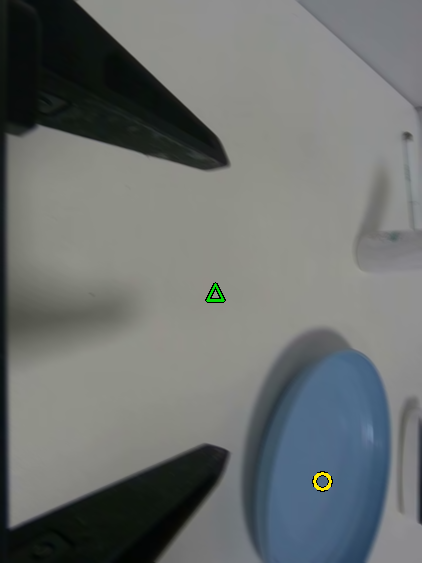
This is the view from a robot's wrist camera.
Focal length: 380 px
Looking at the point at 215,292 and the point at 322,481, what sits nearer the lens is the point at 215,292.
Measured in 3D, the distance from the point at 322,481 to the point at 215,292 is 20.7 cm.
